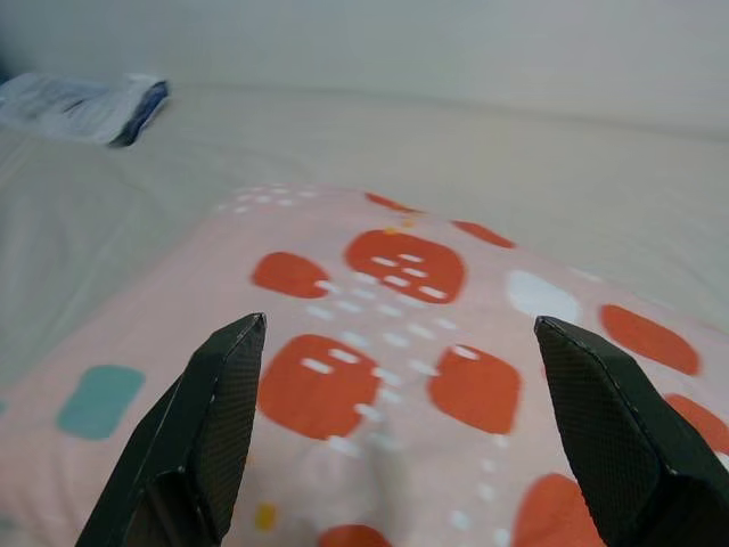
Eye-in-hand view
Operator: The white packet at x=80, y=106 is how far from the camera?
Robot: 87.0cm.
Operator: How much deeper does the spot at pixel x=368, y=210 sit in the image than the pillow at x=387, y=331?
Robot: 10.1cm.
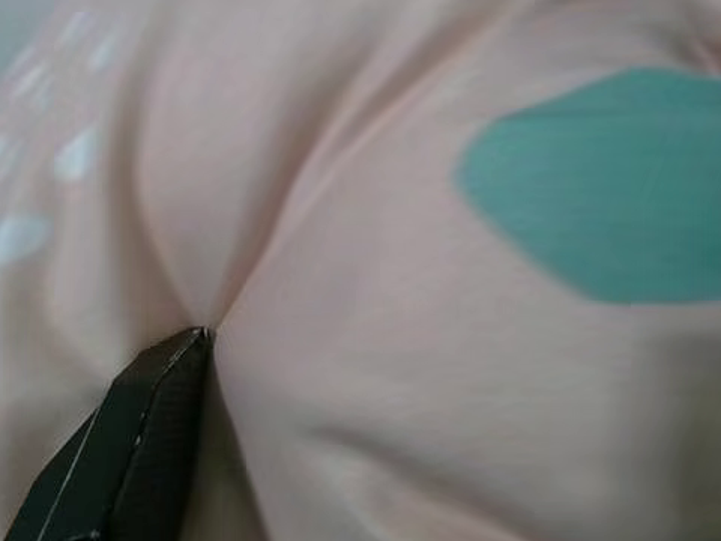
Operator: The pillow at x=493, y=368 is how far from the camera?
Robot: 6.4cm.
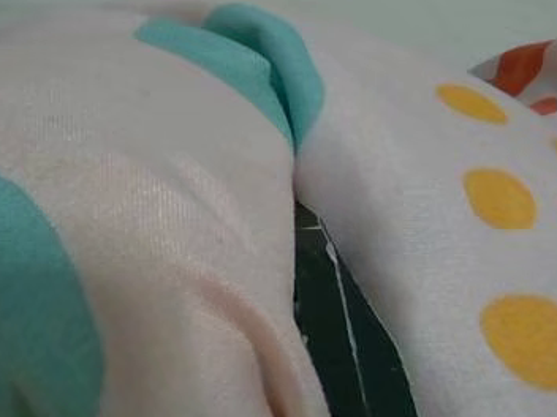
Operator: The spot at pixel x=162, y=131 is how far from the camera?
Robot: 7.8cm.
